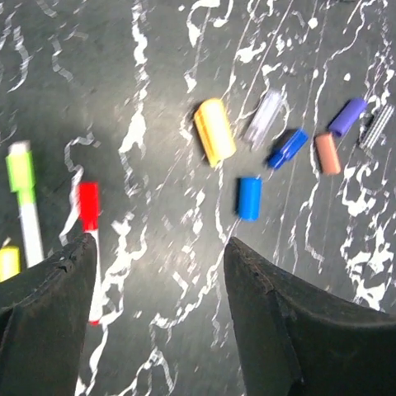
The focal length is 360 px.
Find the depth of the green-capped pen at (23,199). About 23.9 cm
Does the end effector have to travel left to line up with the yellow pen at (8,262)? Yep
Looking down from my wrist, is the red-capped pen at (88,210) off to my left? Yep
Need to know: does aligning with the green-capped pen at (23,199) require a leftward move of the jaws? Yep
